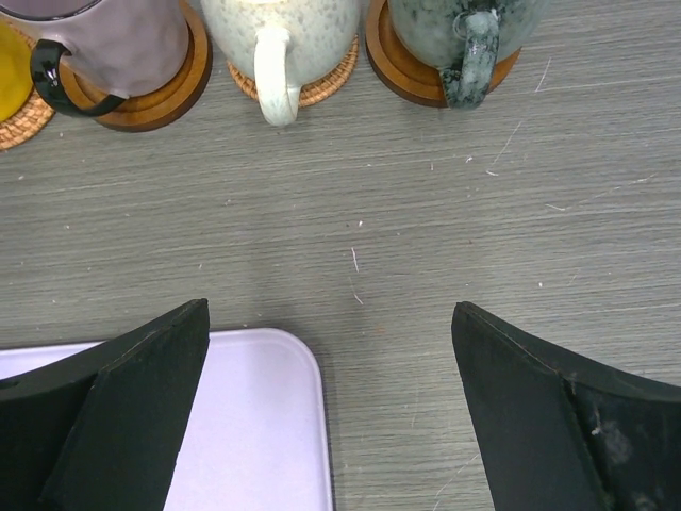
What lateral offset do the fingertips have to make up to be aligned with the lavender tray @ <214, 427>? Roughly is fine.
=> Estimate: 8 cm to the left.
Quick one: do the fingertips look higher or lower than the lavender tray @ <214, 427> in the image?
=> The fingertips are higher in the image.
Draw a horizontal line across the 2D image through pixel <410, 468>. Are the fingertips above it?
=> Yes.
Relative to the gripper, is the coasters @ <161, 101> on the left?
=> yes
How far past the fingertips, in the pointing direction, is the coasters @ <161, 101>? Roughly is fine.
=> Close to 19 cm.
